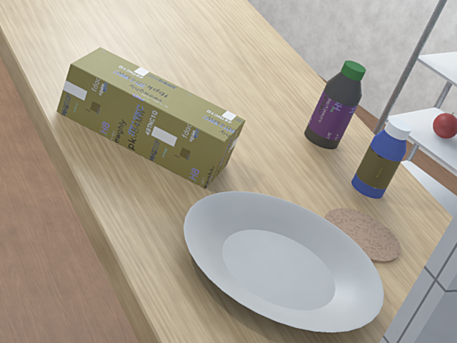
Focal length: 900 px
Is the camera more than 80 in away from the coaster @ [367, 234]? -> no
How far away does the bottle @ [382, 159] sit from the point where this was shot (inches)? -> 43.1
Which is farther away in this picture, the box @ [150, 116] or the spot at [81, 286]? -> spot at [81, 286]
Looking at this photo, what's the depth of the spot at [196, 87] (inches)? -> 47.7
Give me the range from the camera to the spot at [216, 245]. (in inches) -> 35.6
